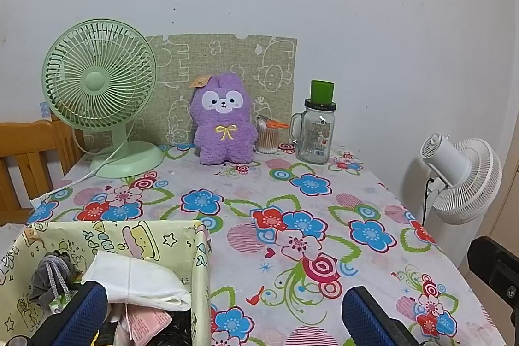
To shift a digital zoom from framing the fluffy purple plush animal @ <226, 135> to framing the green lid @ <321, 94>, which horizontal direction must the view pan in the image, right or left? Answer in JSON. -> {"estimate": "right"}
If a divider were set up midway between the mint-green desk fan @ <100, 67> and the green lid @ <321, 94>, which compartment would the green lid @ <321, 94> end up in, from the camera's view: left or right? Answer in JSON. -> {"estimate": "right"}
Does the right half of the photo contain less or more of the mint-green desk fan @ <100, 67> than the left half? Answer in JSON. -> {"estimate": "less"}
